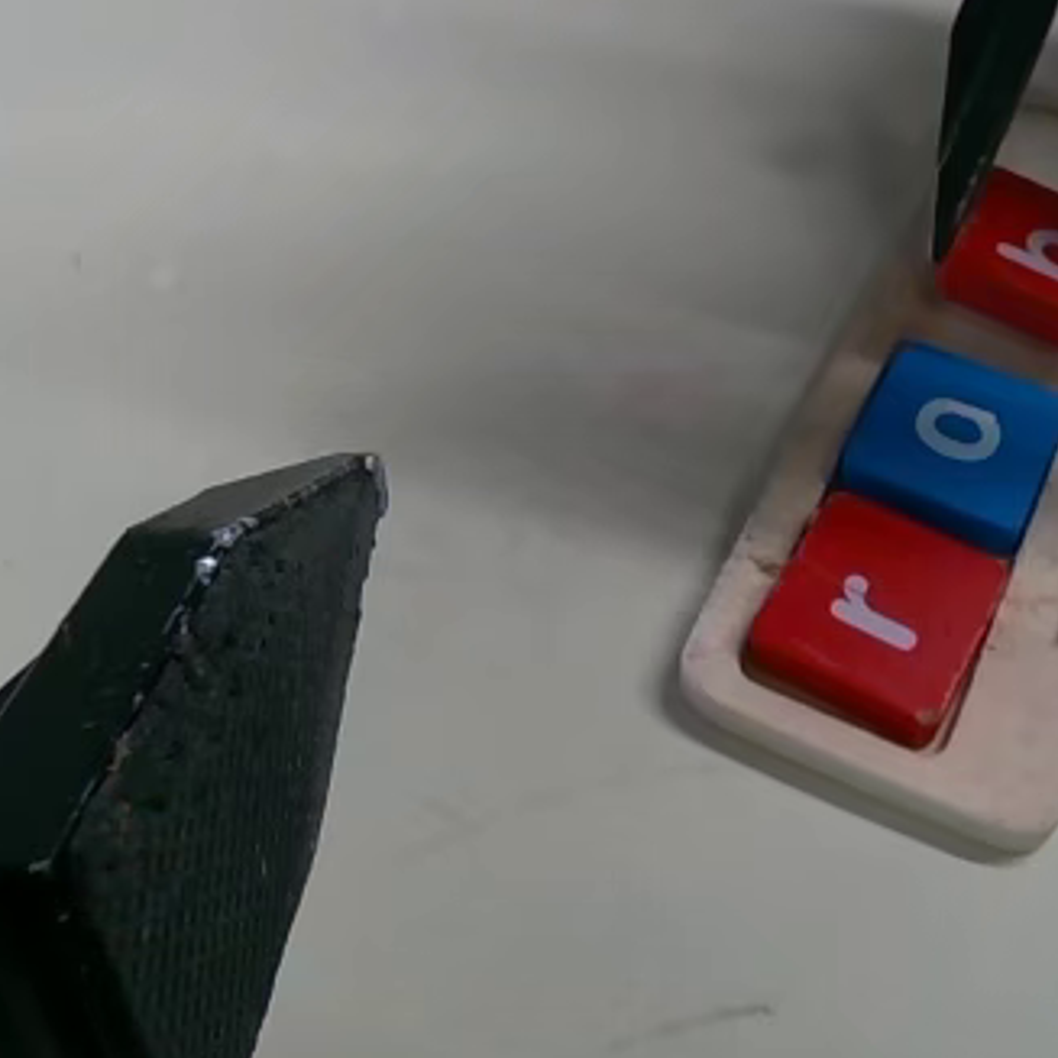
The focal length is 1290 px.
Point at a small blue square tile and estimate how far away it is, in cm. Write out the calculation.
Position in the image: (956, 438)
Opposite edges: (870, 405), (1044, 481)
Apparent span = √((1044 - 870)² + (481 - 405)²) = 190 px
Physical span ≈ 3.2 cm
Depth = focal length × physical span / apparent span = 1290 × 3.2 / 190 = 21.7 cm
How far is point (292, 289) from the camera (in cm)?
24.9
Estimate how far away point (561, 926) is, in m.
0.174
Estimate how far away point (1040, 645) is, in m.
0.200
